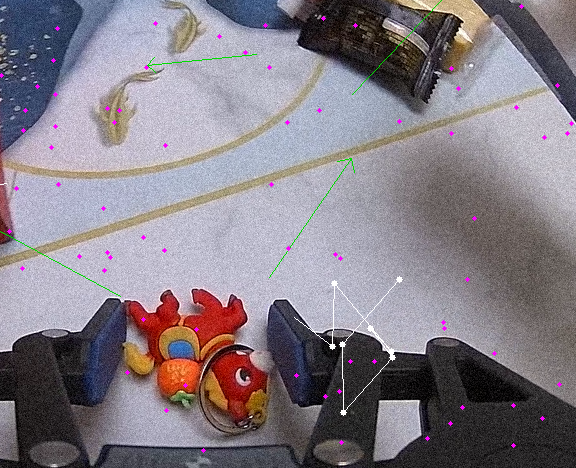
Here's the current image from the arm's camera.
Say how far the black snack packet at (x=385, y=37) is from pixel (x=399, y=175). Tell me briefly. The estimated distance from pixel (x=399, y=175) to the black snack packet at (x=385, y=37) is 7.5 cm.
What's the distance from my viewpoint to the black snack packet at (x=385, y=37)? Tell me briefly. From the lens, the black snack packet at (x=385, y=37) is about 23.6 cm away.
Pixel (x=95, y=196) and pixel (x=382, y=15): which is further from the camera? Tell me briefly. Measured from the camera, the farther of pixel (x=95, y=196) and pixel (x=382, y=15) is pixel (x=382, y=15).
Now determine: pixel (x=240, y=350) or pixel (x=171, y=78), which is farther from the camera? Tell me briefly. Between pixel (x=240, y=350) and pixel (x=171, y=78), the more distant from the lens is pixel (x=171, y=78).
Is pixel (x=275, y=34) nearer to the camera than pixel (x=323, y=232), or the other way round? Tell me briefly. The nearer to the camera, of pixel (x=323, y=232) and pixel (x=275, y=34), is pixel (x=323, y=232).
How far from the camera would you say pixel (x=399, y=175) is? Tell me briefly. Pixel (x=399, y=175) sits 22.4 cm from the camera.
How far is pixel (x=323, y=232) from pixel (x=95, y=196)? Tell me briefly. The 3D distance between pixel (x=323, y=232) and pixel (x=95, y=196) comes to 9.5 cm.
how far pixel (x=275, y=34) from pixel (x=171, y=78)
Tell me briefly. The distance from pixel (x=275, y=34) to pixel (x=171, y=78) is 7.0 cm.
